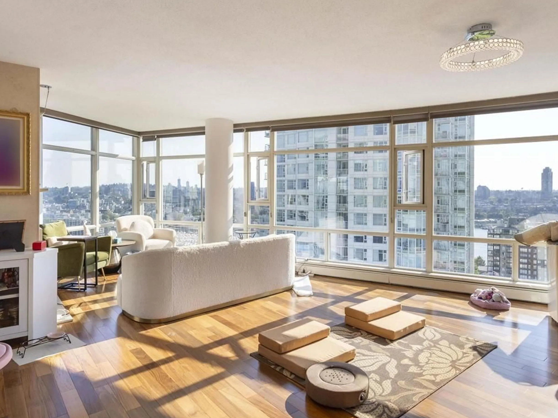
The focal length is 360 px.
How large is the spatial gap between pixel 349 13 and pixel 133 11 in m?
1.49

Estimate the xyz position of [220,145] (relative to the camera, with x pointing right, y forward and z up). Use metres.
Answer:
(-1.03, 6.36, 1.14)

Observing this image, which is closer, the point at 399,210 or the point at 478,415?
the point at 478,415

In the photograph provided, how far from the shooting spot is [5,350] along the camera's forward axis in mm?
1851

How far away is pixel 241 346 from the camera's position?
3.43 metres

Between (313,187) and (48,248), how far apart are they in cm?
419

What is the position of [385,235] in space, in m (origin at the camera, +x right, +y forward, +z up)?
(1.73, 5.93, -0.41)

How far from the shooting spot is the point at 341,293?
17.1ft

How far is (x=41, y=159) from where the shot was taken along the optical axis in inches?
227

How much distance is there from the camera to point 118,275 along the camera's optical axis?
598 cm

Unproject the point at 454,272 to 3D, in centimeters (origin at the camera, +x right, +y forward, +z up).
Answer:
(258, 538, -92)

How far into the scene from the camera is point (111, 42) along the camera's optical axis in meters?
3.01

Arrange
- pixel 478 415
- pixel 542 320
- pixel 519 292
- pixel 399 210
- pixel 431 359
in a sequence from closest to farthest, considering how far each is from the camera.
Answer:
pixel 478 415 → pixel 431 359 → pixel 542 320 → pixel 519 292 → pixel 399 210

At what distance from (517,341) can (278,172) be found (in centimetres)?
446

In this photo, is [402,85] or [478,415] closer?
[478,415]

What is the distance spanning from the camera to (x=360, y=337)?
12.0 feet

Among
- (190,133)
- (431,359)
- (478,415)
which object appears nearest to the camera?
(478,415)

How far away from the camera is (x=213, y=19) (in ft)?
8.39

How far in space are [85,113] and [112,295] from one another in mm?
3243

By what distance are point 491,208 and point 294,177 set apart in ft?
10.5

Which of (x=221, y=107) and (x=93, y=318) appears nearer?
(x=93, y=318)

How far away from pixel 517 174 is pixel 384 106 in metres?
2.03

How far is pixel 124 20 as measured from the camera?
102 inches
